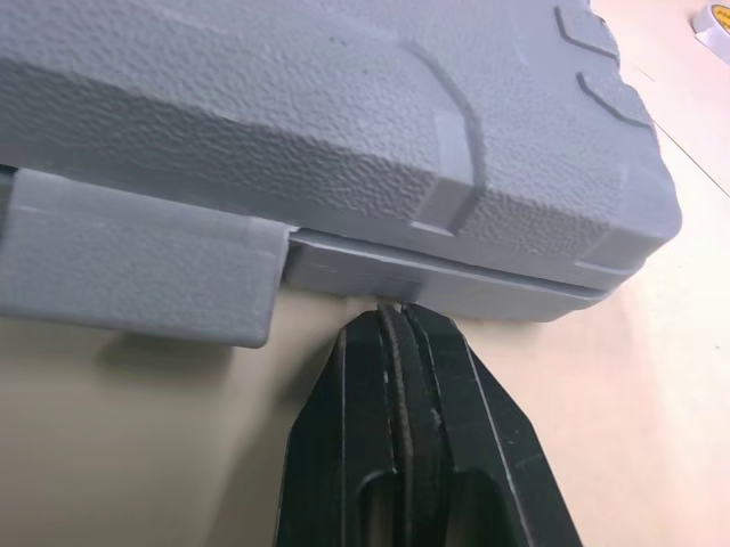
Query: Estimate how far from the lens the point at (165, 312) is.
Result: 0.059 metres
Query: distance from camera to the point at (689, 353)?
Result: 0.143 metres
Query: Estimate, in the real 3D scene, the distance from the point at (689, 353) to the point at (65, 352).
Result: 0.172 metres
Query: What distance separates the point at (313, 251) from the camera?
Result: 0.075 metres
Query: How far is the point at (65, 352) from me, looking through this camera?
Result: 0.073 metres
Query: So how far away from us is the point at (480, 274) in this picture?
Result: 0.089 metres
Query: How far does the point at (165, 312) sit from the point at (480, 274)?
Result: 0.058 metres
